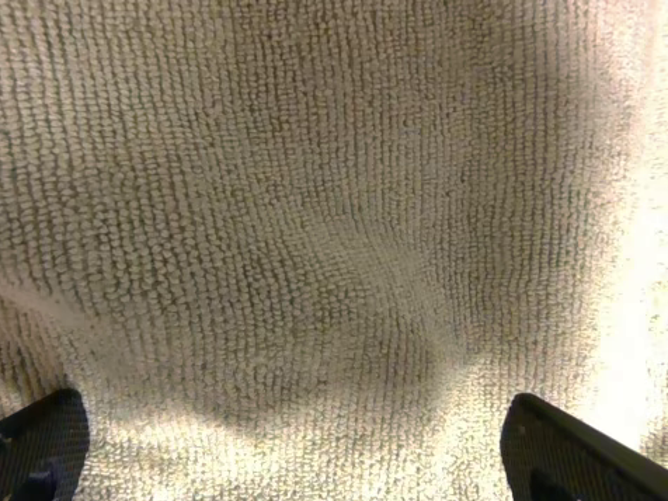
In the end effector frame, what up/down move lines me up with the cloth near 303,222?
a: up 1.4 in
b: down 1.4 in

a: up 1.4 in

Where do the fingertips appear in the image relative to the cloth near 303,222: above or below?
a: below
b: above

a: below

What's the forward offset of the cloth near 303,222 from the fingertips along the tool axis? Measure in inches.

0.7 in

